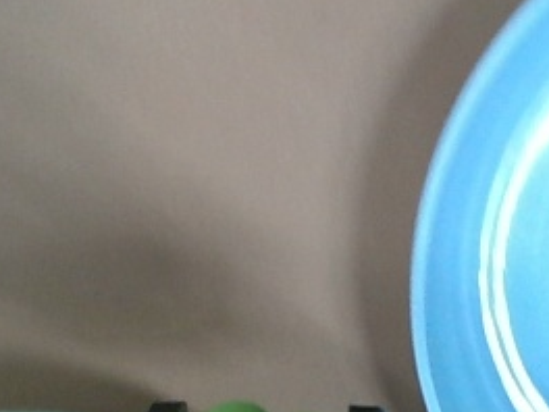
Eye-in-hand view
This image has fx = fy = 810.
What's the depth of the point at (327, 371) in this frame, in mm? 221
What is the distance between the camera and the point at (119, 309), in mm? 217
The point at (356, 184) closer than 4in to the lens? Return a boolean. False
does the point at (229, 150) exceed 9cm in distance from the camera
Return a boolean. True
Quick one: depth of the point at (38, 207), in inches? 8.3
